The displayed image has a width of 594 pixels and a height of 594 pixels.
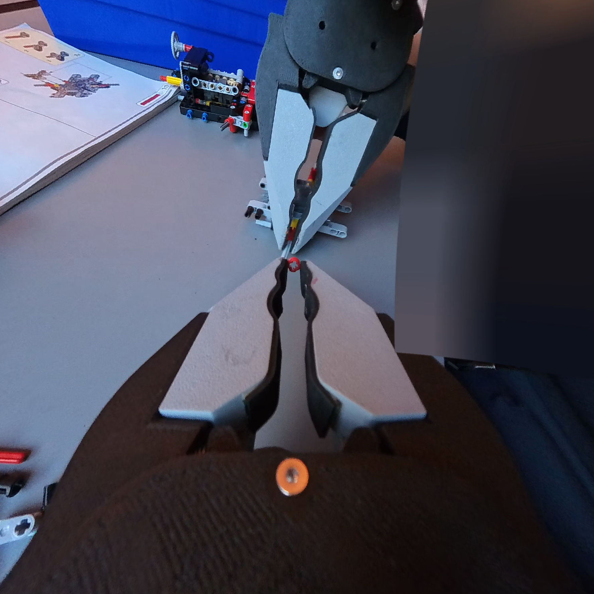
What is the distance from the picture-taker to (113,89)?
280 mm

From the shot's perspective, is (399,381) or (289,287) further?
(289,287)

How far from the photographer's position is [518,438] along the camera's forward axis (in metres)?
0.22

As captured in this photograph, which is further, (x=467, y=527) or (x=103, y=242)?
(x=103, y=242)

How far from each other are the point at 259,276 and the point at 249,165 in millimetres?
207

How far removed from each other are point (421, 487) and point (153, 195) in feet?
0.83

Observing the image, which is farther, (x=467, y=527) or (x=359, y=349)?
(x=359, y=349)

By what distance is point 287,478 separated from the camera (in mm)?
54

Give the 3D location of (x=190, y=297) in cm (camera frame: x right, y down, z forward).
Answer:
(-7.3, 0.0, 18.5)

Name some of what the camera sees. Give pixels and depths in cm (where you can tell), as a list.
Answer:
- open instruction booklet (59, 104): 24.7 cm
- partly built model (216, 90): 28.3 cm
- blue bin (146, 9): 28.7 cm
- small red bush (293, 264)

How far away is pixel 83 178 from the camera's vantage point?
0.21 meters

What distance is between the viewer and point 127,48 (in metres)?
0.32

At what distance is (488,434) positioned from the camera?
0.202 ft

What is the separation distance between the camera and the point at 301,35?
14.3 centimetres

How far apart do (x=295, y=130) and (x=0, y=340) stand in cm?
20.5

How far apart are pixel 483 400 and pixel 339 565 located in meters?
0.26

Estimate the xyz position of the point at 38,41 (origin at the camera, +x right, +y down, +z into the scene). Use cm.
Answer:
(-29.1, -28.8, 29.2)

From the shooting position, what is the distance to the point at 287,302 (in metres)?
0.20
